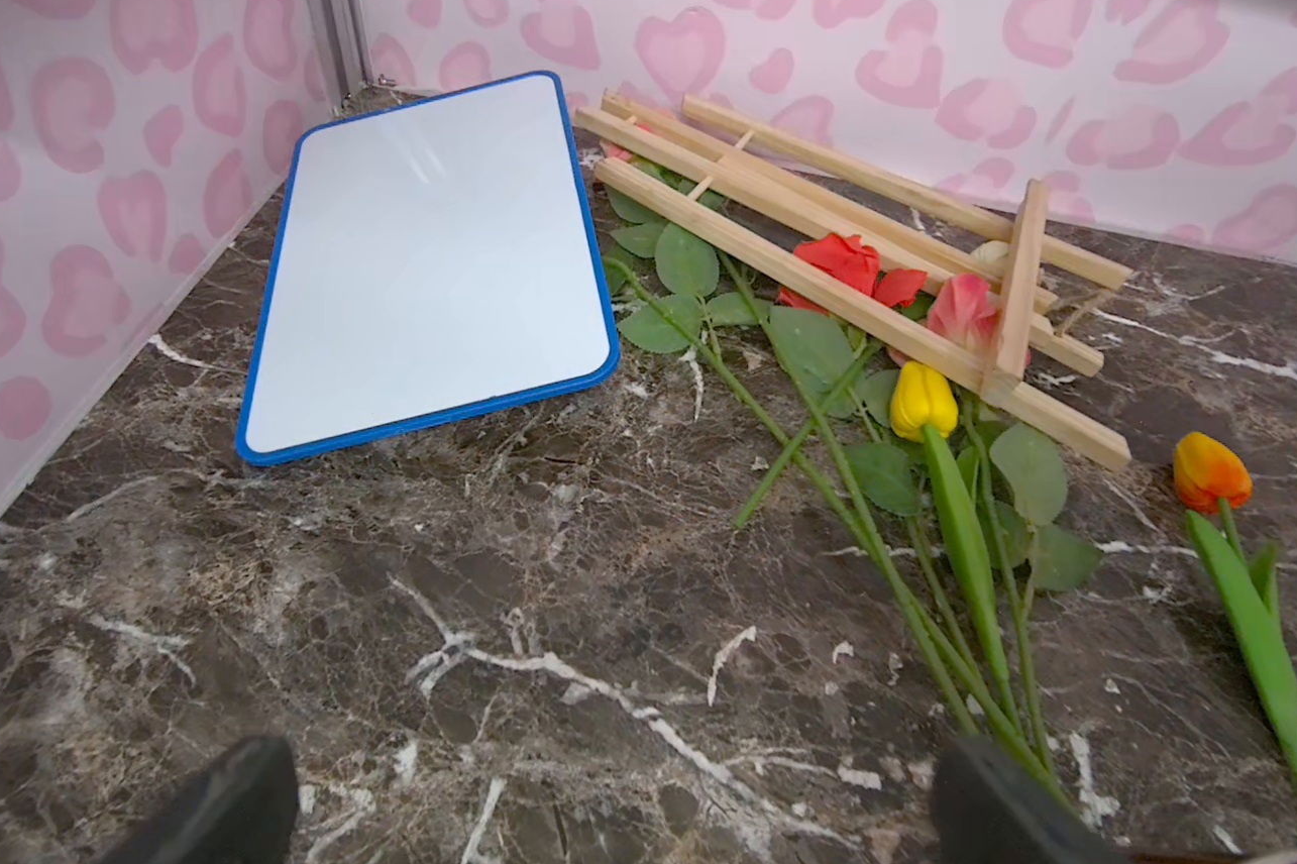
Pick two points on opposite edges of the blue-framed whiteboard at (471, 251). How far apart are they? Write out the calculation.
Actual span ≈ 20.9 cm
Endpoints: (264, 302), (590, 223)
Apparent span = √((590 − 264)² + (302 − 223)²) = 335 px
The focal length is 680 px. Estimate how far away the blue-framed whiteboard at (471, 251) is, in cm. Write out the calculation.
Distance = focal length × actual span ÷ apparent span = 680 × 20.9 ÷ 335 = 42.4 cm
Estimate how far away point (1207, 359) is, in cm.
46.7
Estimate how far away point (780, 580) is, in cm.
34.4
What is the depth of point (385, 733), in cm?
28.7
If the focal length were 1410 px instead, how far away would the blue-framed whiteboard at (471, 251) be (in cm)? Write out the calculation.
Distance = focal length × actual span ÷ apparent span = 1410 × 20.9 ÷ 335 = 88.0 cm
